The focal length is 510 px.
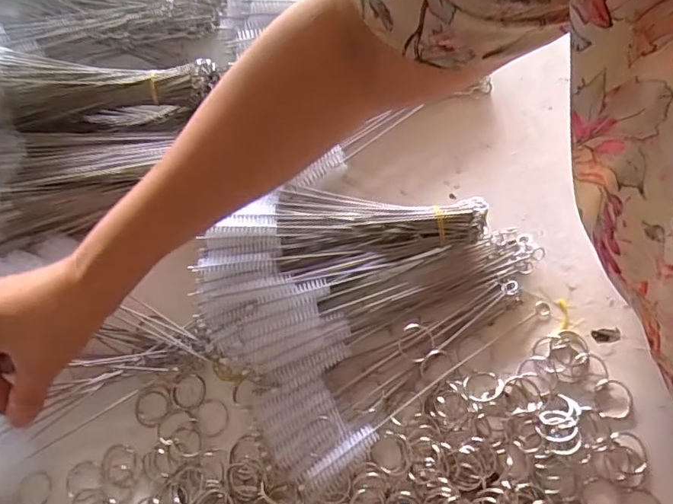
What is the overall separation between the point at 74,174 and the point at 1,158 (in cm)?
5.8

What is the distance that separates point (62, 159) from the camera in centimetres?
39.2

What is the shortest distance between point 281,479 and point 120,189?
243 millimetres

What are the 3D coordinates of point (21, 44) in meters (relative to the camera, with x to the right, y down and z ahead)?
(-0.272, -0.179, 0.435)

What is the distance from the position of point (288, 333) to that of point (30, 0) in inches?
15.36

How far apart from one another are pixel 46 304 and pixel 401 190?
26.2cm

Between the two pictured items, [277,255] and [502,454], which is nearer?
[502,454]

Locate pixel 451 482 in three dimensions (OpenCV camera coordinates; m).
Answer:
(0.070, 0.139, 0.313)

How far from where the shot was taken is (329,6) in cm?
27.2

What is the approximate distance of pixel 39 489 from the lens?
358 millimetres

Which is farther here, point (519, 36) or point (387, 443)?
point (387, 443)

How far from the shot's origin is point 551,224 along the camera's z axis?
0.384m

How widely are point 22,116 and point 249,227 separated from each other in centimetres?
21.1

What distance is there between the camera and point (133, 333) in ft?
1.237

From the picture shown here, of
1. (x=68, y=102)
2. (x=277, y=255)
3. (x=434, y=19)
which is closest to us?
(x=434, y=19)

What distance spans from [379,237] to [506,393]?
13.5cm

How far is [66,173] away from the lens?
38.6 centimetres

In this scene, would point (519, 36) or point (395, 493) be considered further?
point (395, 493)

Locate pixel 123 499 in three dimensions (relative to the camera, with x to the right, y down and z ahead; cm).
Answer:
(-14.4, 16.7, 35.0)

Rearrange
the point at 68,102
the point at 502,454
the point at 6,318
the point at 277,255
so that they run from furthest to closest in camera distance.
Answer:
the point at 68,102
the point at 277,255
the point at 502,454
the point at 6,318

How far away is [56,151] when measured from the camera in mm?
396

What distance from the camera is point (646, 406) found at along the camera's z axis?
1.090ft

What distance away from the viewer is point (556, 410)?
33.5 cm
